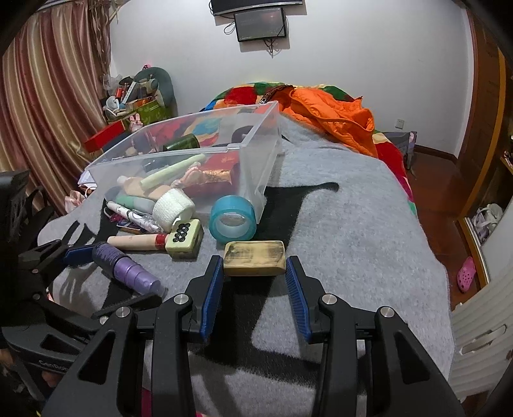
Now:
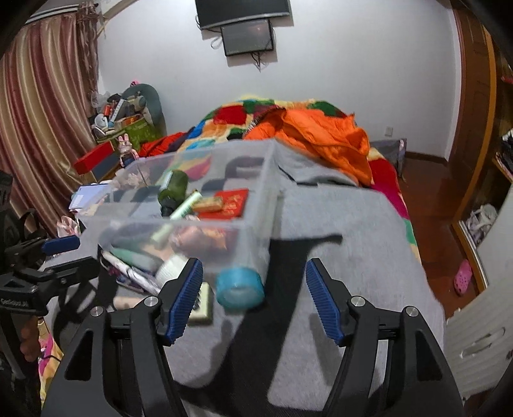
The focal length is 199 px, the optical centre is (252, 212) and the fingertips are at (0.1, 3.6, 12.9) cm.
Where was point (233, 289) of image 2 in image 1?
[224, 216]
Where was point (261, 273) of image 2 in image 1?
[255, 208]
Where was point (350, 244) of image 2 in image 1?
[347, 193]
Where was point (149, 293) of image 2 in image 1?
[146, 231]
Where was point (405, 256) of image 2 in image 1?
[405, 213]
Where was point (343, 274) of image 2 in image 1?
[338, 218]
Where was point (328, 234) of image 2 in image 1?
[324, 183]
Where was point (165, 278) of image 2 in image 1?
[161, 208]
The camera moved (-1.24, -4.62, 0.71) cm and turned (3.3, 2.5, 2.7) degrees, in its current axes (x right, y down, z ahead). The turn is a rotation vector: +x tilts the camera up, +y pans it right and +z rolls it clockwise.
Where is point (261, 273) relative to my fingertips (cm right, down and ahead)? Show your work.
Same point in image 1: (255, 208)
Lens distortion: small
Corrected for the turn = (255, 208) rotated by (-3.3, -2.5, -2.7) degrees = (246, 220)
Disparity in y = 220 - 273 = -53 px
Pixels from centre = 220 - 212 = 8 px
Depth = (focal length * move down - pixels from centre * move ahead) / disparity = (199 * (-4.62) - 8 * 0.71) / (-53) = (-919.38 - 5.68) / (-53) = -925.06 / (-53) = 17.5 cm
Right of the camera ~ 0.9 cm
Down from the camera ~ 5.6 cm
From the fingertips = (right, down, depth) - fingertips = (0.9, 5.6, 17.5) - (0.1, 3.6, 12.9) = (0.8, 2.0, 4.6) cm
Between the fingers? no
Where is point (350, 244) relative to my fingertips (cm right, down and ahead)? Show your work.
Same point in image 1: (347, 193)
Lens distortion: too large to triangulate
Estimated depth ~ 18.5 cm
Right of the camera ~ 10.1 cm
Down from the camera ~ 3.2 cm
From the fingertips = (right, down, depth) - fingertips = (10.1, 3.2, 18.5) - (0.1, 3.6, 12.9) = (10.0, -0.4, 5.6) cm
Between the fingers? no
